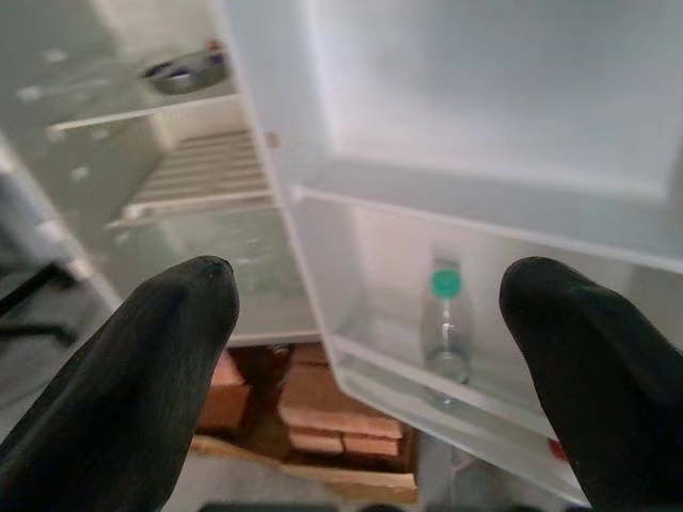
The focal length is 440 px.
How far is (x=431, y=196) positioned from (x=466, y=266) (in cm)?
11.9

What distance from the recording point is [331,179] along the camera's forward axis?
41.2 cm

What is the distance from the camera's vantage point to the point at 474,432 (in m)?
0.500

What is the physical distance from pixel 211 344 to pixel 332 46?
352 millimetres

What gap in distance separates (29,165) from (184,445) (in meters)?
0.651

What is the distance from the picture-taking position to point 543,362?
0.086 meters

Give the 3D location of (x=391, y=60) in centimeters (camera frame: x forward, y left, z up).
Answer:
(35.9, -3.9, 16.1)

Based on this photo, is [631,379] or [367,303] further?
[367,303]

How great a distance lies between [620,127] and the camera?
29.7cm

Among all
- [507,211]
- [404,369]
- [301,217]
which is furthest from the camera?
[404,369]

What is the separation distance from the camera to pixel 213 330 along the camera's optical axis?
90 millimetres

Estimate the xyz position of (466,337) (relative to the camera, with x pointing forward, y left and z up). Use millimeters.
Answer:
(499, -142, -96)

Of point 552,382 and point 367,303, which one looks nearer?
point 552,382

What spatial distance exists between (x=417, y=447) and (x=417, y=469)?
3.6cm

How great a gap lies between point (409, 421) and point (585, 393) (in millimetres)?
518

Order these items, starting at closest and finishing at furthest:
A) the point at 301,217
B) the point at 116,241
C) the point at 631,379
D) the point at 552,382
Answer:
the point at 631,379
the point at 552,382
the point at 301,217
the point at 116,241

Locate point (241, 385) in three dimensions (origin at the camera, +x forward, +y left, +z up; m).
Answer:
(0.901, 0.211, -0.273)

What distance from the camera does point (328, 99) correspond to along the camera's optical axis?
408mm

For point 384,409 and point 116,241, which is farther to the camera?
point 116,241

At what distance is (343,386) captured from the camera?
59.7 cm

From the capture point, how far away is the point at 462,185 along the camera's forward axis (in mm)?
364

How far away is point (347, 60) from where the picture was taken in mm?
379

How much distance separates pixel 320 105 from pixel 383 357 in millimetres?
307
